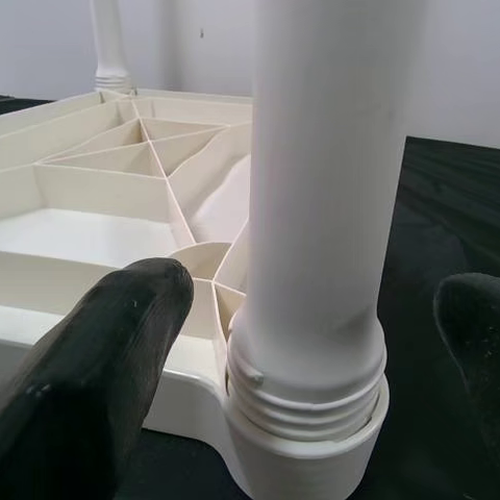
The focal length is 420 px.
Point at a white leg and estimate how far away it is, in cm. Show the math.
Location: (113, 77)
Endpoints: (95, 47), (122, 45)
Size in the image = √((122 - 95)² + (47 - 45)²) = 27 px
True size ≈ 3.2 cm
Depth = focal length × true size / size in the image = 420 × 3.2 / 27 = 49.8 cm
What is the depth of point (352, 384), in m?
0.11
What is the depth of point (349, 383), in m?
0.11
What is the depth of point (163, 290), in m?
0.08
